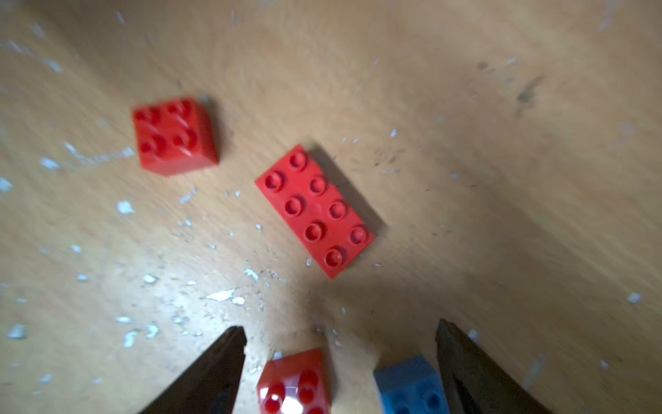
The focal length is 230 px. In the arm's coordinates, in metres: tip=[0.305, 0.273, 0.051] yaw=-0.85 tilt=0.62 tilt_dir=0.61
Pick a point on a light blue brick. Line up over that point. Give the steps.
Light blue brick: at (409, 385)
Where the gripper would land: (329, 311)
Error right in the image ≈ 0.038 m
Error up in the image ≈ -0.029 m
Image right, in the arm's axes = (cos(yaw), sin(yaw)) = (cos(-0.85), sin(-0.85)) = (0.660, -0.751)
Image up, in the arm's axes = (-sin(yaw), cos(yaw)) = (0.751, 0.660)
Move = error right · image right + error up · image up = 0.038 · (0.660, -0.751) + (-0.029) · (0.751, 0.660) = (0.003, -0.048) m
Target = tip + move = (0.305, 0.273) + (0.003, -0.048) = (0.308, 0.225) m
Length of the move = √(0.003² + (-0.048)²) = 0.048 m
Already lined up (within 0.02 m)? 0.048 ≥ 0.02, so no
